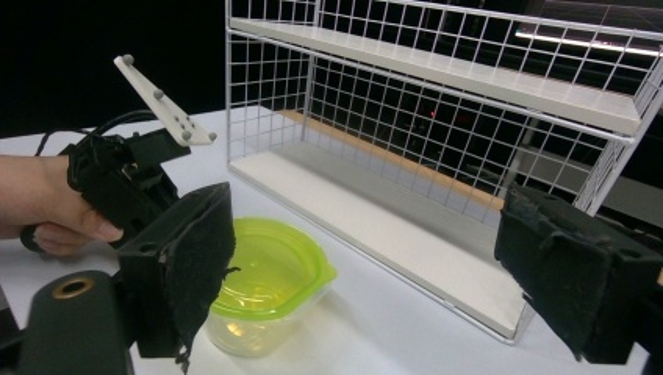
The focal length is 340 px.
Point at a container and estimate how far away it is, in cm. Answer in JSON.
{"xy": [279, 282], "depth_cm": 23.7}
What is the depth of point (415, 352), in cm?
27.0
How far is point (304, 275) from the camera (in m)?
0.244
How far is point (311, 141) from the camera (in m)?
0.626
